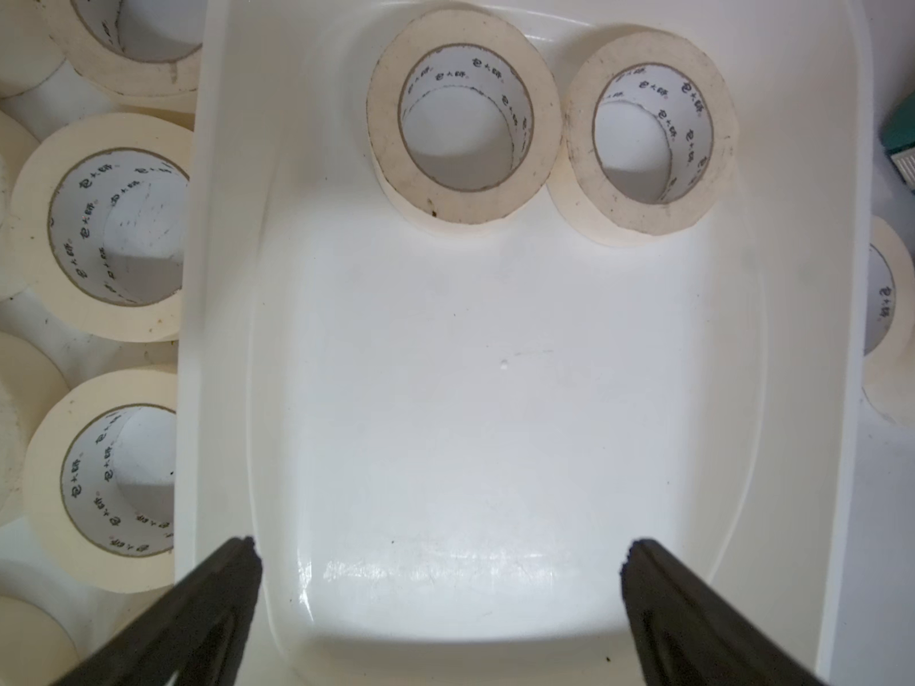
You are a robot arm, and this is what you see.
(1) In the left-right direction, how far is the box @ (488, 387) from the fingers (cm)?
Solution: right: 3.2 centimetres
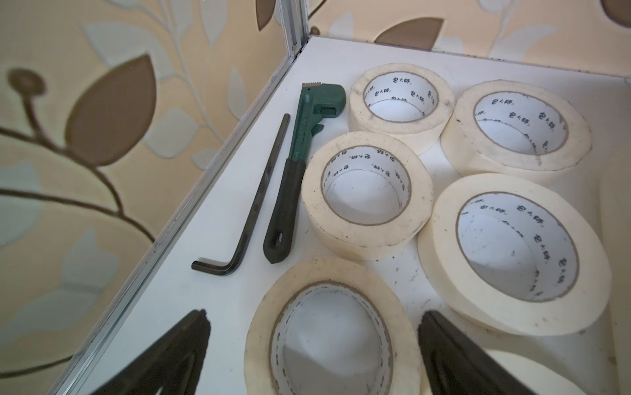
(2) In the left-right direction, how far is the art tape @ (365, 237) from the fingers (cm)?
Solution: right: 4.2 centimetres
